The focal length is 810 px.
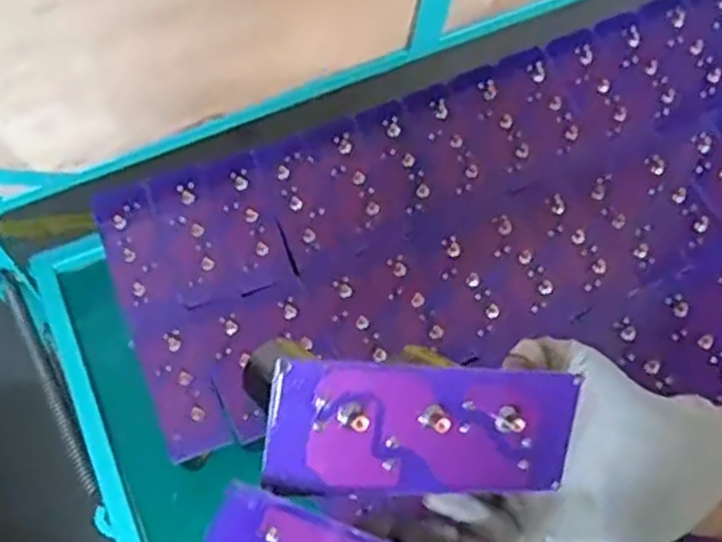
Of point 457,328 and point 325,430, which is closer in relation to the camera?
point 325,430

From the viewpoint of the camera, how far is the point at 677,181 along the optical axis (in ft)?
2.626

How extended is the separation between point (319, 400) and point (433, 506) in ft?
0.231

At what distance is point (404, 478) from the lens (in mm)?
319

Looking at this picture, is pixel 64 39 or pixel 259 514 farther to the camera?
pixel 64 39

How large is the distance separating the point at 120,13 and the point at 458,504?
407 mm

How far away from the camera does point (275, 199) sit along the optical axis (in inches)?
30.92

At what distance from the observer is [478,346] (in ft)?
2.334

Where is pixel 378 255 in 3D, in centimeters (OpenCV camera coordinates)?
(1.6, -1.4, 76.4)

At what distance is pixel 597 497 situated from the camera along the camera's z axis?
1.198 feet

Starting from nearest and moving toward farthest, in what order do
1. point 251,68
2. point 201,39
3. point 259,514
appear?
point 259,514, point 201,39, point 251,68

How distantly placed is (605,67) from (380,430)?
2.126 feet

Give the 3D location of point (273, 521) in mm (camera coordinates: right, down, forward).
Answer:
(-32, 91, 285)

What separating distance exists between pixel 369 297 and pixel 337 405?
0.436m

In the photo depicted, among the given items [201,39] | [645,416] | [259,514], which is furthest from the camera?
[201,39]

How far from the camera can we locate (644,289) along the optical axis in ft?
2.431

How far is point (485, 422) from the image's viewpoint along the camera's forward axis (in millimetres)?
333

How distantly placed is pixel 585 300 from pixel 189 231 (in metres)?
0.369

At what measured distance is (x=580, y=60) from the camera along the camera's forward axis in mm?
855

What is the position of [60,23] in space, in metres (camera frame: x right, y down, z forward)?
(-0.196, -0.160, 0.540)

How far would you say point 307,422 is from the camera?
0.301 metres

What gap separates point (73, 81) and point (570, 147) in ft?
1.532
